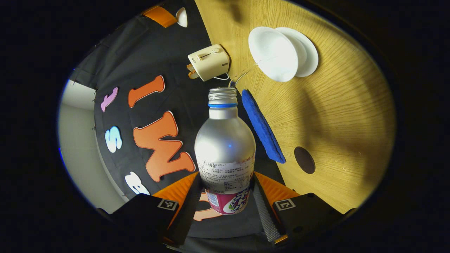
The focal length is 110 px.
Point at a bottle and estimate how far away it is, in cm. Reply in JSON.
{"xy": [225, 146], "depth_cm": 8.1}
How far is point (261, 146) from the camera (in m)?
0.51
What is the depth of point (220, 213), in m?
0.11
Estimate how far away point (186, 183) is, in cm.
10.0
